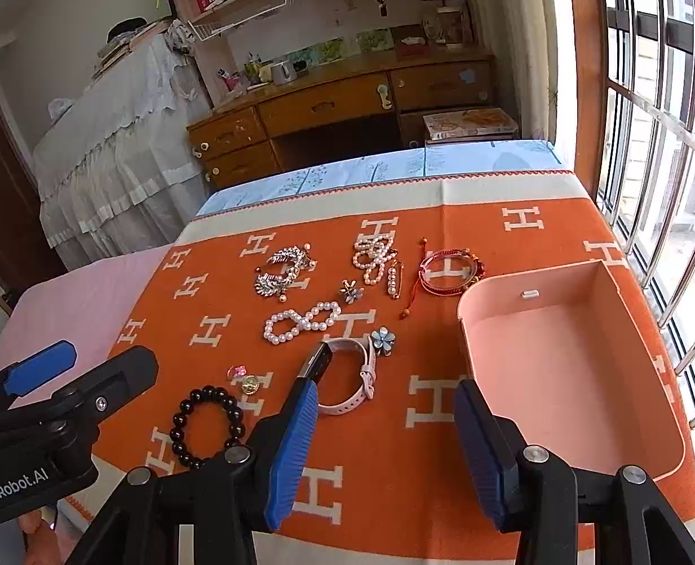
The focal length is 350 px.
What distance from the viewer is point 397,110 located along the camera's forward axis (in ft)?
3.50

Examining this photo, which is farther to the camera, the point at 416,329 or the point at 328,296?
the point at 328,296

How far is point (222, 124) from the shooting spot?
1.21 m

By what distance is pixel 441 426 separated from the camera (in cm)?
22.8

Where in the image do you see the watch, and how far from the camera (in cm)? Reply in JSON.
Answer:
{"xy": [370, 374], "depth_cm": 26.1}

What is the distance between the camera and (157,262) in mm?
835

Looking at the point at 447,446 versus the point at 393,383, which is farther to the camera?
the point at 393,383

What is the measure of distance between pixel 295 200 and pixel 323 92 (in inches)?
29.53

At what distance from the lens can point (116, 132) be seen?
1265mm

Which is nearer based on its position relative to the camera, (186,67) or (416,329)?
(416,329)

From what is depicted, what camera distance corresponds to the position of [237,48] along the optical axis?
141.4cm

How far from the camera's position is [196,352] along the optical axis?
36.2 centimetres

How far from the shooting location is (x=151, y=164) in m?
1.27

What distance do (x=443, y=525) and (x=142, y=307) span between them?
0.50 metres

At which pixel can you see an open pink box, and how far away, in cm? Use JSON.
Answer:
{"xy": [566, 378], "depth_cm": 21.5}

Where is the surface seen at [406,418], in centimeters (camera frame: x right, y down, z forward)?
(4.3, 10.2, 24.1)

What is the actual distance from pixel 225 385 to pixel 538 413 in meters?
0.28

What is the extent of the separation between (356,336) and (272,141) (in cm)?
115.3

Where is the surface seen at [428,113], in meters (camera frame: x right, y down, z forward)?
(0.259, -0.576, 1.043)
